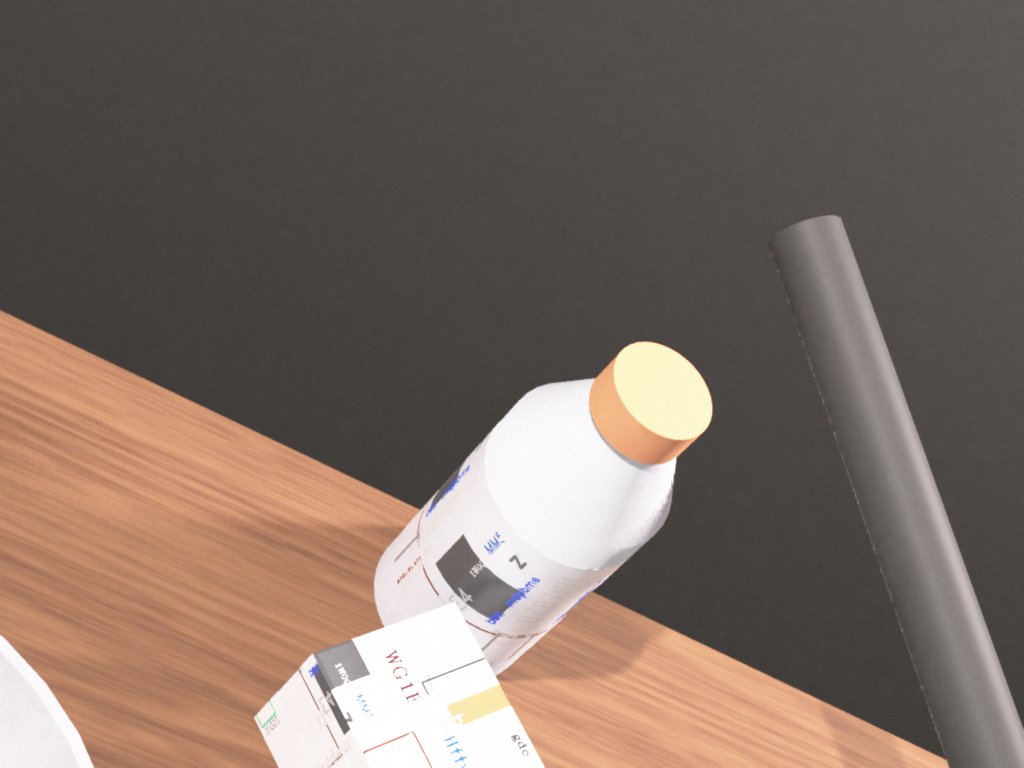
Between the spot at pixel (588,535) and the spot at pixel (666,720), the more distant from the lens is the spot at pixel (666,720).
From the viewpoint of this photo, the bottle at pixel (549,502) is 49.1 cm away.
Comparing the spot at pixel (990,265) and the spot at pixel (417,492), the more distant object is the spot at pixel (417,492).
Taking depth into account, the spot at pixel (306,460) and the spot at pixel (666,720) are 14.1 cm apart.
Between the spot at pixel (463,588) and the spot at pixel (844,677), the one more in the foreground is the spot at pixel (463,588).
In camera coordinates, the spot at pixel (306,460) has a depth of 57.7 cm.
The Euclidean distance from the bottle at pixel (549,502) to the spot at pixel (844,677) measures 71.1 cm.
